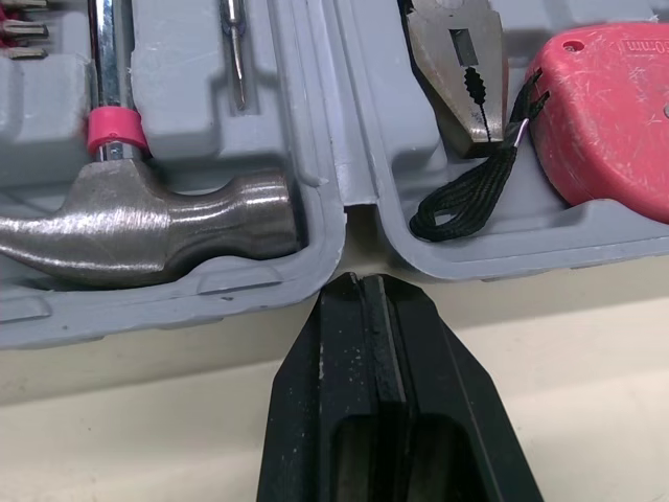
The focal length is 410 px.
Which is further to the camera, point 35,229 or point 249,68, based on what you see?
point 249,68

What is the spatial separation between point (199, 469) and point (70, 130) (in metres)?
0.077

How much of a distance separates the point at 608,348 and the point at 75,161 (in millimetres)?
135

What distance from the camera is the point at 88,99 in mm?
89

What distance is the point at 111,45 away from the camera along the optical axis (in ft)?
0.308

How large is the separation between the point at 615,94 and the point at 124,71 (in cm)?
11.9

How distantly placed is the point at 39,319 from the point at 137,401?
0.028 meters

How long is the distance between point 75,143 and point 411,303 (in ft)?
0.259

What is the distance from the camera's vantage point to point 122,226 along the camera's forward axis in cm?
8.0

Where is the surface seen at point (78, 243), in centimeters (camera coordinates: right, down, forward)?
(-4.9, -0.3, 7.9)

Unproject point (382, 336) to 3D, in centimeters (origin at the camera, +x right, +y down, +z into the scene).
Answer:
(0.9, 1.4, 7.3)

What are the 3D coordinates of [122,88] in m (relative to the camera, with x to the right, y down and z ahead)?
(-0.048, -0.039, 0.092)

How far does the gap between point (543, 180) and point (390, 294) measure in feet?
0.188

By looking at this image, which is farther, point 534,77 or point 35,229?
point 534,77

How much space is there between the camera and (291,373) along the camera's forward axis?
0.222ft

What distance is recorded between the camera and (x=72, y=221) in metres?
0.078

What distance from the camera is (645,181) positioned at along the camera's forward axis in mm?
94

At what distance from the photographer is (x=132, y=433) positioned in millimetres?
87

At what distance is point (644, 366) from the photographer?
103 millimetres

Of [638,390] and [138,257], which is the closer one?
[138,257]

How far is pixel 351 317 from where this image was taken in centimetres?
7.7
